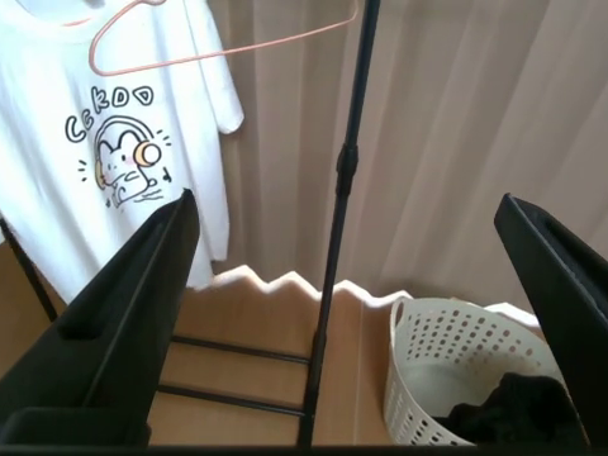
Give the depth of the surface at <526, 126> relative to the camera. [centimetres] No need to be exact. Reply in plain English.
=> From the lens, the surface at <526, 126> is about 96 cm away.
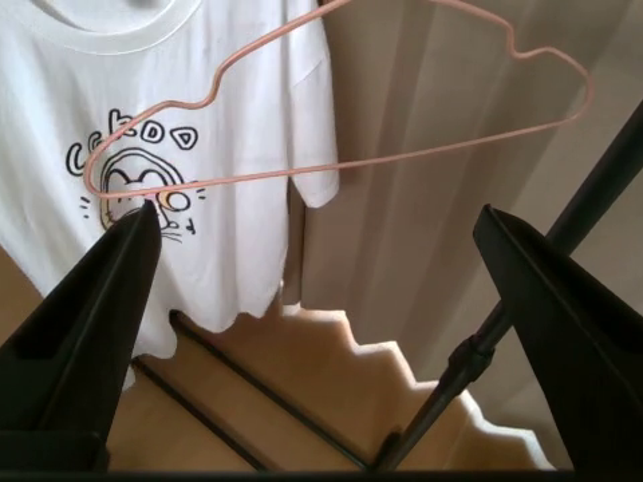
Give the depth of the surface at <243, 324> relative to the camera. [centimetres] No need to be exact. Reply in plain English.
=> From the lens, the surface at <243, 324> is about 138 cm away.
